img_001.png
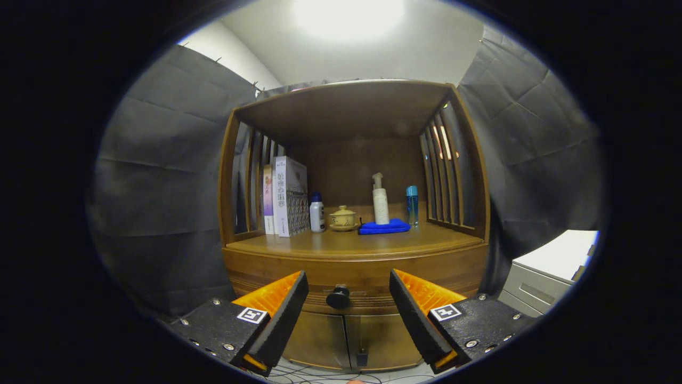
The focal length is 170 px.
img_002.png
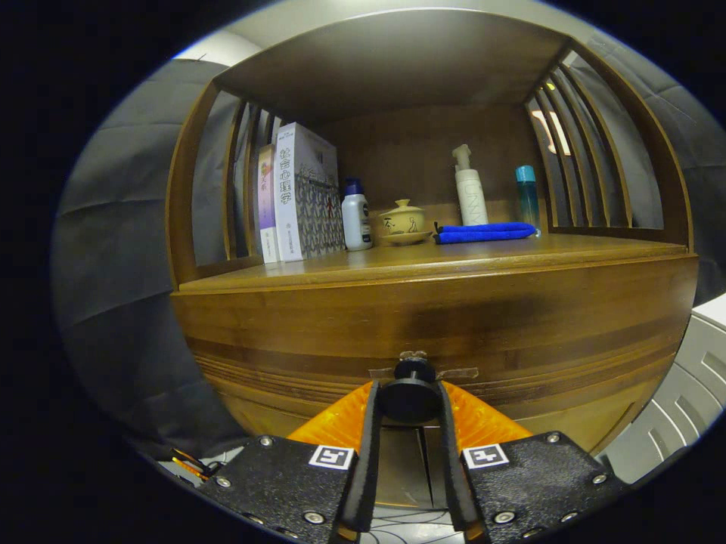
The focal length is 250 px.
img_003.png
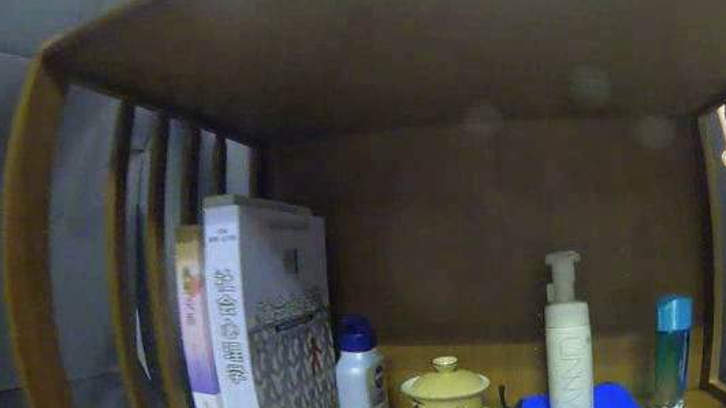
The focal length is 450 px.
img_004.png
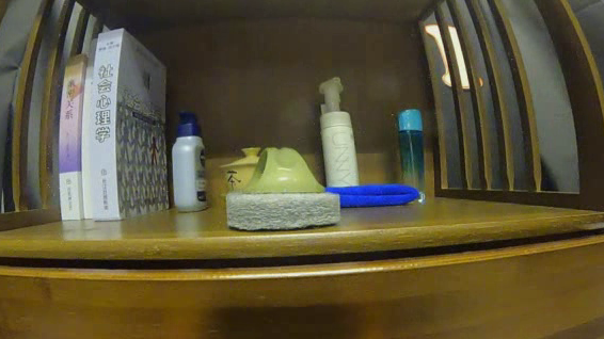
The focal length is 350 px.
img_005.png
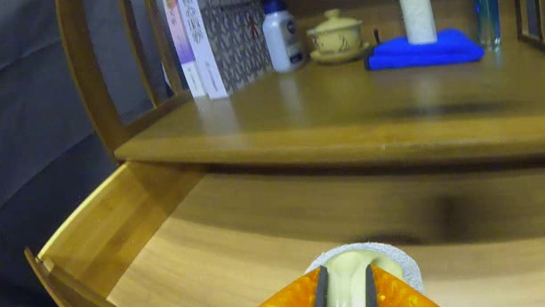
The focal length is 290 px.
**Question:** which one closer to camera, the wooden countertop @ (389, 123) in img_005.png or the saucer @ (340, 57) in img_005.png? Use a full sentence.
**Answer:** Between the wooden countertop @ (389, 123) in img_005.png and the saucer @ (340, 57) in img_005.png, the one closer to the camera is the wooden countertop.

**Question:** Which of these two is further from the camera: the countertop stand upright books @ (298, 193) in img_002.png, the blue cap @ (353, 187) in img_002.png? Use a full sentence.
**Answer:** Between the countertop stand upright books @ (298, 193) in img_002.png and the blue cap @ (353, 187) in img_002.png, the more distant from the lens is the blue cap.

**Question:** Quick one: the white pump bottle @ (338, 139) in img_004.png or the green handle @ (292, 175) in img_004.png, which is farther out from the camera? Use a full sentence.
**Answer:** Of the pair the green handle @ (292, 175) in img_004.png and the white pump bottle @ (338, 139) in img_004.png, the one farther out is the white pump bottle.

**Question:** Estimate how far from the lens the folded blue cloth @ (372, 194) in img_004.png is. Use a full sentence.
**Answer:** The distance from the camera to the folded blue cloth @ (372, 194) in img_004.png is 37.4 cm.

